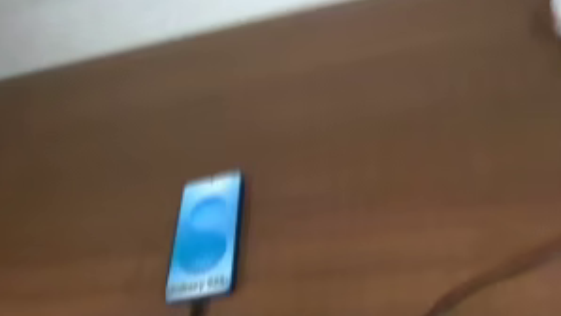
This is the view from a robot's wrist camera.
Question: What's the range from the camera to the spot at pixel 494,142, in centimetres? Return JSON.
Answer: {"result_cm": 62.1}

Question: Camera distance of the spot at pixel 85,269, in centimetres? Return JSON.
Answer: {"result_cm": 68.3}

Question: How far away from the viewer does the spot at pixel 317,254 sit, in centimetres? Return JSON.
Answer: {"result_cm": 59.4}

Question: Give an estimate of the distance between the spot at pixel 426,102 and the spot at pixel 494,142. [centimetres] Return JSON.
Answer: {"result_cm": 10.0}

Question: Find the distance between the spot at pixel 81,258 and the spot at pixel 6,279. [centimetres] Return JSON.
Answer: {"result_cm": 10.0}

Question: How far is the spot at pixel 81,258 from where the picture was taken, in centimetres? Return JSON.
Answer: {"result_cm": 69.6}

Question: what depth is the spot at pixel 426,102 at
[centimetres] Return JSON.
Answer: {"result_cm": 69.2}

